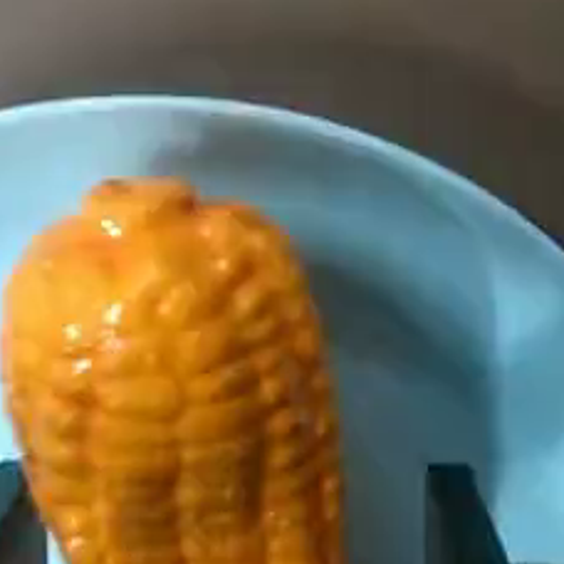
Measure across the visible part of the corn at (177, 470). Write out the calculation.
True span ≈ 4.0 cm
Opposite edges: (33, 490), (337, 450)
Span in pixels = √((337 - 33)² + (490 - 450)²) = 307 px
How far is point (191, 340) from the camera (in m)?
0.113
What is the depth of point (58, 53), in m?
0.151
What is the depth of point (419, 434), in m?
0.168
